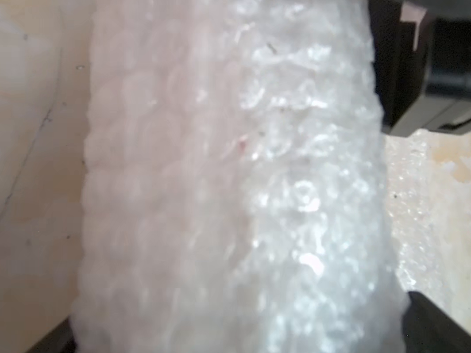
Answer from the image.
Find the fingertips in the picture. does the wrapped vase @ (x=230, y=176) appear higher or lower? higher
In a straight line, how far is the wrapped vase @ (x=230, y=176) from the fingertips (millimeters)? 58 millimeters
